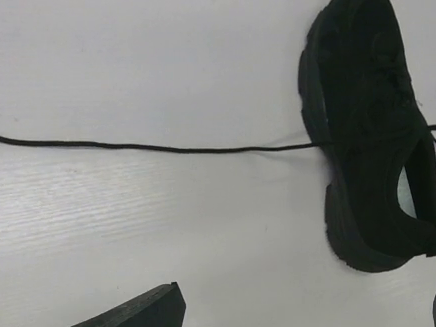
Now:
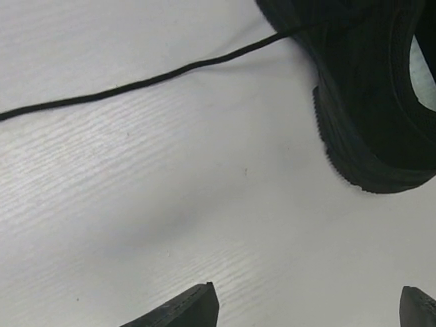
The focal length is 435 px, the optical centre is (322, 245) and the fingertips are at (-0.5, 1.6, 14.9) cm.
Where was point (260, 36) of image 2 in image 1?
[301, 142]
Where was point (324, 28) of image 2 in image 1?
[347, 146]
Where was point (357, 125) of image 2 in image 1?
[355, 214]
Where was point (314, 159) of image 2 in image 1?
[316, 234]
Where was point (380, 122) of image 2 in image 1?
[372, 215]
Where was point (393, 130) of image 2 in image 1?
[379, 222]
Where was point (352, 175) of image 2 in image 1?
[342, 251]
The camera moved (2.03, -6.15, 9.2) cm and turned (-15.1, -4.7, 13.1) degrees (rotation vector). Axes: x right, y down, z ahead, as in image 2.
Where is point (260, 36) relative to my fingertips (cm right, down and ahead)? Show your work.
Same point in image 1: (301, 142)
Lens distortion: small
With the camera's turn undone = (301, 142) rotated by (15.1, 4.7, -13.1) degrees = (297, 15)
Disparity in x = 297 − 260 = 37 px
Pixels from centre = 297 − 322 = -25 px
Depth = (focal length × move right − pixels from centre × move ahead) ÷ disparity = (435 × 2.03 − (-25) × 9.2) ÷ 37 = (883.05 − (-230)) ÷ 37 = 1113.05 ÷ 37 = 30.1 cm
Right of the camera = (x − centre x) × depth ÷ focal length = (260 − 322) × 30.1 ÷ 435 = -4.3 cm
Down from the camera = (y − centre y) × depth ÷ focal length = (36 − 245) × 30.1 ÷ 435 = -14.5 cm
From the fingertips = (right, down, depth) − fingertips = (-4.3, -14.5, 30.1) − (-0.5, 1.6, 14.9) = (-3.8, -16.1, 15.2) cm
Is that point where the fingertips would close? no
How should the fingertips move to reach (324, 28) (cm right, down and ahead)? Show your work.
Same point in image 1: (347, 146)
Lens distortion: small
With the camera's turn undone = (347, 146) rotated by (15.1, 4.7, -13.1) degrees = (348, 6)
Disparity in x = 348 − 324 = 24 px
Pixels from centre = 348 − 322 = 26 px
Depth = (focal length × move right − pixels from centre × move ahead) ÷ disparity = (435 × 2.03 − 26 × 9.2) ÷ 24 = (883.05 − 239.2) ÷ 24 = 643.85 ÷ 24 = 26.8 cm
Right of the camera = (x − centre x) × depth ÷ focal length = (324 − 322) × 26.8 ÷ 435 = 0.1 cm
Down from the camera = (y − centre y) × depth ÷ focal length = (28 − 245) × 26.8 ÷ 435 = -13.4 cm
From the fingertips = (right, down, depth) − fingertips = (0.1, -13.4, 26.8) − (-0.5, 1.6, 14.9) = (0.6, -15.0, 11.9) cm
Is that point where the fingertips would close? no
